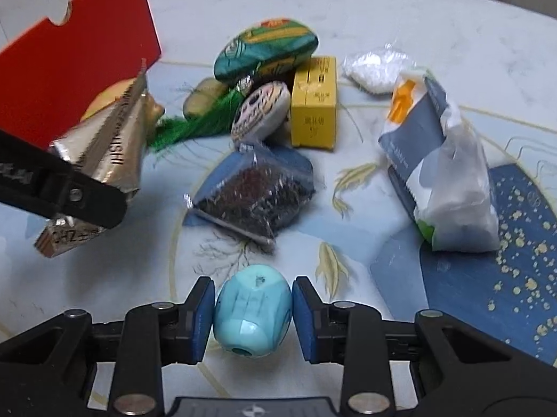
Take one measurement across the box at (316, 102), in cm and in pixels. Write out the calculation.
Actual size ≈ 3.1 cm
Endpoints: (291, 101), (336, 103)
Size in the image = √((336 - 291)² + (103 - 101)²) = 45 px
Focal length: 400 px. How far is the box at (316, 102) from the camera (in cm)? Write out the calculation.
Distance = focal length · actual size / size in the image = 400 · 3.1 / 45 = 27.6 cm
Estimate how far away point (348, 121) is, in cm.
29.8
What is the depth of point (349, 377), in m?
0.06
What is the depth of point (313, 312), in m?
0.10
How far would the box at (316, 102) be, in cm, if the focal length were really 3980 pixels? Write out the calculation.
Distance = focal length · actual size / size in the image = 3980 · 3.1 / 45 = 274.2 cm
